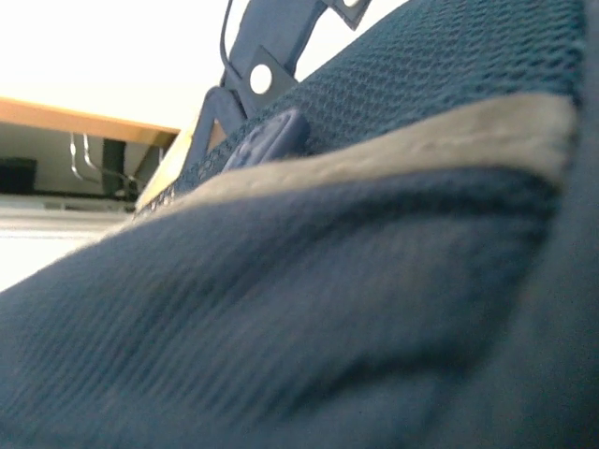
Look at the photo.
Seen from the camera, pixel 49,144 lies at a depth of 252.3 cm.
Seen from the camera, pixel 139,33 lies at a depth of 44.5 cm.
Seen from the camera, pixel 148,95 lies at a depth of 55.6 cm.
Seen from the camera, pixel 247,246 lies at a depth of 6.3 cm.
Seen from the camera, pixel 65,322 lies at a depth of 6.7 cm.
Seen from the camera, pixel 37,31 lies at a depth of 41.1 cm.
